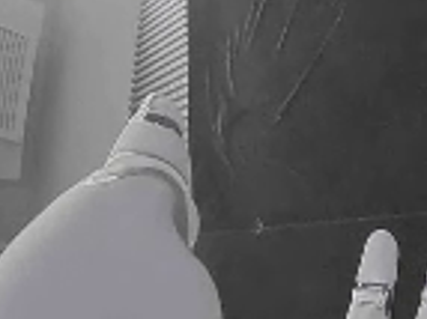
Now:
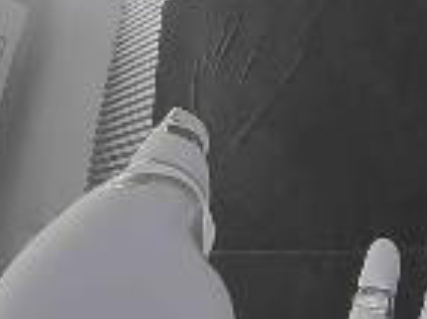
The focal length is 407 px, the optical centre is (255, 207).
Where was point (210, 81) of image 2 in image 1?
[245, 55]
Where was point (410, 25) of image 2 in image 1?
out of view
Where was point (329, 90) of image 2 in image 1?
[374, 50]
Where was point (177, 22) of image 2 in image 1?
out of view
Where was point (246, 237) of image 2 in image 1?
[302, 209]
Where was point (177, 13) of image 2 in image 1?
out of view
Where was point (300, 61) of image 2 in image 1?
[339, 22]
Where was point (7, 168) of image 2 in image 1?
[41, 167]
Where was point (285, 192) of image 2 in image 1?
[336, 159]
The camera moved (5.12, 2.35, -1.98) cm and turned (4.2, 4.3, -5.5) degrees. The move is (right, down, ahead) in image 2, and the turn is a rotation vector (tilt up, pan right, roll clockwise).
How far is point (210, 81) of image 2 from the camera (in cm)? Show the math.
Same point in image 1: (245, 55)
Lens distortion: too large to triangulate
Depth ≈ 125.0 cm
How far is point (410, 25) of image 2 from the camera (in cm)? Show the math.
Same point in image 1: out of view, so can't triangulate
Depth ≈ 82.6 cm
